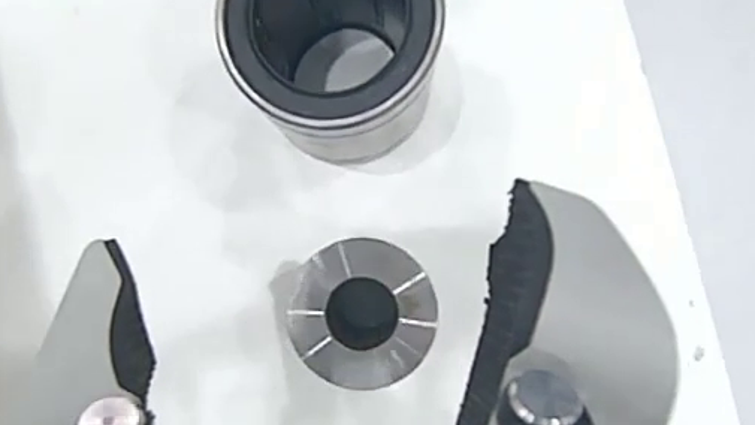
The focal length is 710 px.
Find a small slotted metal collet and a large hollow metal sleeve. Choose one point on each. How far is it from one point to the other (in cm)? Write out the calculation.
Small slotted metal collet: at (358, 313), depth ≈ 17.5 cm
Large hollow metal sleeve: at (332, 30), depth ≈ 21.3 cm
Offset in the image plane ≈ 8.1 cm
Depth offset = 21.3 − 17.5 = 3.8 cm
Total distance = √(offset in the image plane² + depth offset²) = √(8.1² + 3.8²) = 8.9 cm
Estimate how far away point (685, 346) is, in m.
0.211
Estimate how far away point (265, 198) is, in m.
0.226
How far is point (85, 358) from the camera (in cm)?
9.9
